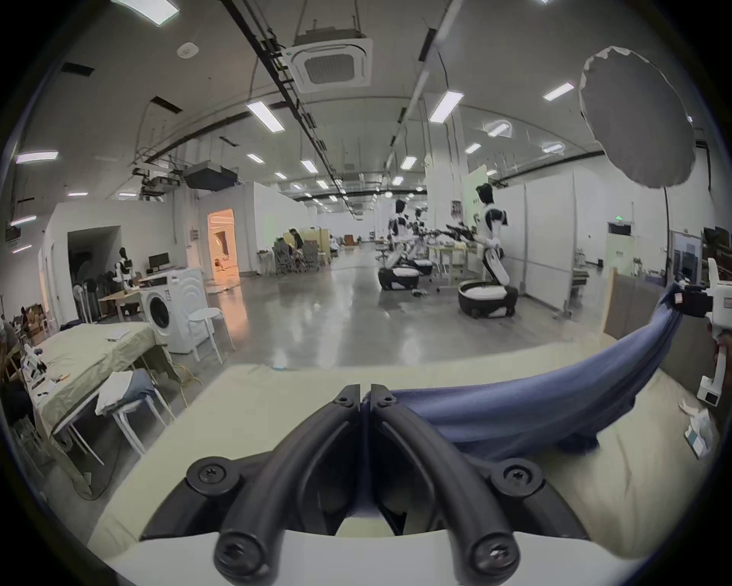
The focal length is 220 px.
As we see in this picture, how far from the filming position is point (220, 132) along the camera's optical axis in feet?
15.61

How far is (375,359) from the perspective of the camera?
1.77 meters

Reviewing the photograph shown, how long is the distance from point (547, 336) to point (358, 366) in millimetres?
1926

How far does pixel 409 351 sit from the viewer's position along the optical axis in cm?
182.1

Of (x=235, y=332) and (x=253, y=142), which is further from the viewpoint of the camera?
(x=253, y=142)

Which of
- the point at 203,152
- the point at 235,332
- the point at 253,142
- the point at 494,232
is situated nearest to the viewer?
the point at 494,232

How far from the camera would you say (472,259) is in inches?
178.83

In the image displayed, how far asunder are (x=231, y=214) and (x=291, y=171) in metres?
2.78

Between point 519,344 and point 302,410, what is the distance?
194.0 cm

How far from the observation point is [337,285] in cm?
453.4

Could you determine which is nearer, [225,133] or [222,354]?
[222,354]

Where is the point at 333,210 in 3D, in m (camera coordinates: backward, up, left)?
(-7.769, 3.189, 1.246)

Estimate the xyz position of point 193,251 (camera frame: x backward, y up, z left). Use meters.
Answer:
(-5.687, 1.443, 5.828)

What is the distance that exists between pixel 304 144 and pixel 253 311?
646.6 cm

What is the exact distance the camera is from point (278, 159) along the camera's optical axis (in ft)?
22.42

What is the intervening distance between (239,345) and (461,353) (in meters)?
2.22

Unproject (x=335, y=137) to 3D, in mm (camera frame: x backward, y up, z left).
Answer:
(-6708, 5851, 1159)

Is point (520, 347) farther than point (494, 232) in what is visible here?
No

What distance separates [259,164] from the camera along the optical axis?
6.77m

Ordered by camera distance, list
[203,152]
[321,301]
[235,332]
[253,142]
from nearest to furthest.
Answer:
[235,332], [321,301], [203,152], [253,142]

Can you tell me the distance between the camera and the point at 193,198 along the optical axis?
5.40 meters

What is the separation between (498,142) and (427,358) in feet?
29.23

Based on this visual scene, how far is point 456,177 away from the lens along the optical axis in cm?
519.0
